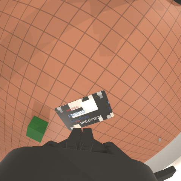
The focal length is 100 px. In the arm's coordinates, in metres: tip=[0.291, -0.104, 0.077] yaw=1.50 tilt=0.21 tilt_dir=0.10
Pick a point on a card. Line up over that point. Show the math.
Card: pixel (85, 111)
Where the gripper would land: (84, 102)
Error right in the picture ≈ 0.002 m
Error up in the picture ≈ -0.016 m
Picture right, in the arm's axes = (cos(yaw), sin(yaw)) = (cos(1.50), sin(1.50)) = (0.071, 0.997)
Picture up, in the arm's axes = (-sin(yaw), cos(yaw)) = (-0.997, 0.071)
Move = error right × picture right + error up × picture up = 0.002 × (0.071, 0.997) + (-0.016) × (-0.997, 0.071) = (0.016, 0.001) m
Goal = tip + move = (0.291, -0.104) + (0.016, 0.001) = (0.307, -0.103) m
Distance to move = √(0.016² + 0.001²) = 0.016 m
Lined up already (within 0.02 m)? 0.016 < 0.02, so yes
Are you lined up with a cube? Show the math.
Cube: pixel (36, 129)
Where the gripper would land: (84, 102)
Error right in the picture ≈ -0.080 m
Error up in the picture ≈ -0.034 m
Picture right, in the arm's axes = (cos(yaw), sin(yaw)) = (cos(1.50), sin(1.50)) = (0.071, 0.997)
Picture up, in the arm's axes = (-sin(yaw), cos(yaw)) = (-0.997, 0.071)
Move = error right × picture right + error up × picture up = -0.080 × (0.071, 0.997) + (-0.034) × (-0.997, 0.071) = (0.028, -0.082) m
Goal = tip + move = (0.291, -0.104) + (0.028, -0.082) = (0.319, -0.186) m
Distance to move = √(0.028² + (-0.082)²) = 0.087 m
Lined up (within 0.02 m)? 0.087 ≥ 0.02, so no
